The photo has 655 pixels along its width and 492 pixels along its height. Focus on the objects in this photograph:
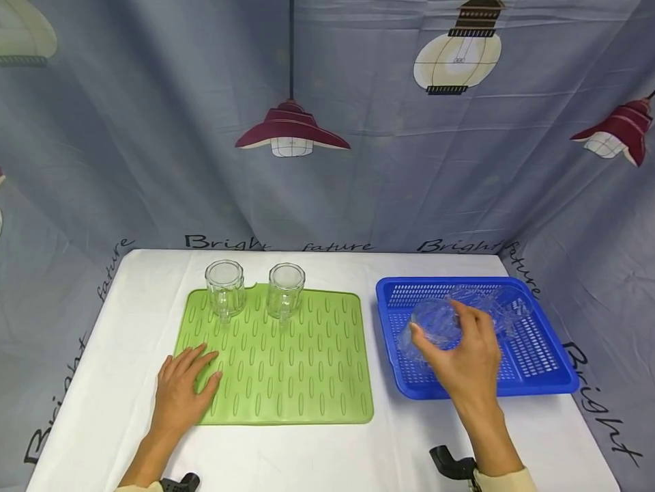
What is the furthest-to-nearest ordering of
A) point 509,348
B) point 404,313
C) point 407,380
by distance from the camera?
point 509,348
point 404,313
point 407,380

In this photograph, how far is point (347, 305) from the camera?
2.522 ft

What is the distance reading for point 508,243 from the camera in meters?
0.91

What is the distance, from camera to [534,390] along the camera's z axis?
0.67 meters

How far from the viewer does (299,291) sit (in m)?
0.68

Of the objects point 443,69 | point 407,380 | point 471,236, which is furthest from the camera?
point 471,236

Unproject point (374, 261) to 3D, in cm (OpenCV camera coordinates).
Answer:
(12.8, 4.6, 89.6)

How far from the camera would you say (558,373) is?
649 millimetres

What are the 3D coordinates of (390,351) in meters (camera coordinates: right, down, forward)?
(0.117, 0.219, 0.613)

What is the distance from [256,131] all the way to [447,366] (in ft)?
1.63

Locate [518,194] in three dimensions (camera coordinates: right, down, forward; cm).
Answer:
(41.9, -12.5, 72.8)

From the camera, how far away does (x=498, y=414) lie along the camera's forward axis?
0.44m

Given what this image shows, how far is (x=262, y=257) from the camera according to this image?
84.6 centimetres

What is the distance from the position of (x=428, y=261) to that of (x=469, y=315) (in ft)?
1.44

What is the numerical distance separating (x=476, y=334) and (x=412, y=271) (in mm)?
422

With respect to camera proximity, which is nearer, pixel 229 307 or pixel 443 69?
pixel 443 69

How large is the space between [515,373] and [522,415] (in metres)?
0.09

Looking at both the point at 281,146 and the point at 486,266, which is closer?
the point at 281,146

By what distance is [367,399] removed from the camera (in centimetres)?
63.9

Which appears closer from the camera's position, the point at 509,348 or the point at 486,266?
the point at 509,348

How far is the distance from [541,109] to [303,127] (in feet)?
1.31

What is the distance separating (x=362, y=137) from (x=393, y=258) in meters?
0.46

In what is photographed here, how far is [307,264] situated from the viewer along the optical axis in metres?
0.86
